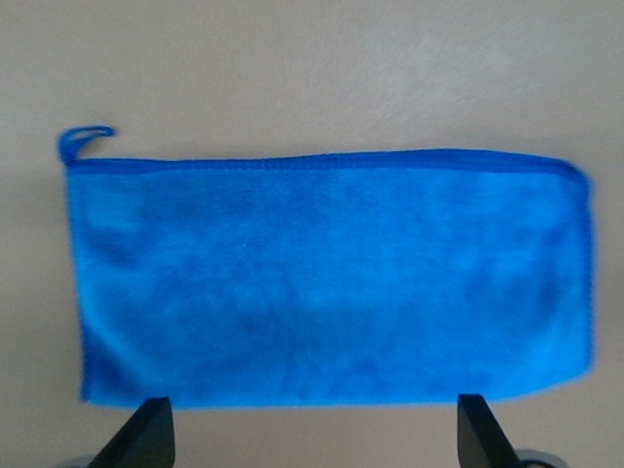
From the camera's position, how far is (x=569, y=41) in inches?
9.44

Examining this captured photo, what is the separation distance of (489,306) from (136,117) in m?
0.216

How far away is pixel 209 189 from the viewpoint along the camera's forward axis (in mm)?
259

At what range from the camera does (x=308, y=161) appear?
0.837ft

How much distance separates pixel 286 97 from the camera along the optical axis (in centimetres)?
26.1

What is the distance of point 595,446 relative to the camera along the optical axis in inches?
11.23

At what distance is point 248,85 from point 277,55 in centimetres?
2.4

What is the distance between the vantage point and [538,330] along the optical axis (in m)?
0.267

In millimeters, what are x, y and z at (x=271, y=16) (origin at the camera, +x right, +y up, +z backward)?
(-20, 111, -246)

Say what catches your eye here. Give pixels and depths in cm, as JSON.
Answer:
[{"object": "whole towel", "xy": [333, 281], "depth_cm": 26.3}]

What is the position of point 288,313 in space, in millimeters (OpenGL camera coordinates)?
(-12, -44, -268)

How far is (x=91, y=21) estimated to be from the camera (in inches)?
9.88

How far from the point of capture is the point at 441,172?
0.252 meters

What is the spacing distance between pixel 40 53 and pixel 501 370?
302 millimetres

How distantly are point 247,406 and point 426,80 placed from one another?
0.209 metres
